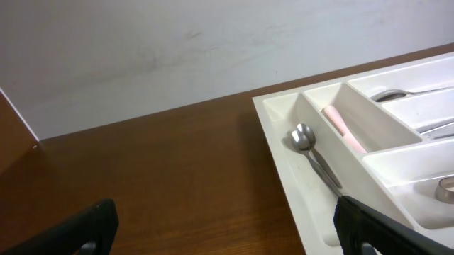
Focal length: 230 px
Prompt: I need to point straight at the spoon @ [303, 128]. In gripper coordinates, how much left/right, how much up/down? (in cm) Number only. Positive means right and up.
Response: (12.2, -9.3)

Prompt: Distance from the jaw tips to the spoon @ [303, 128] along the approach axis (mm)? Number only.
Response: 266

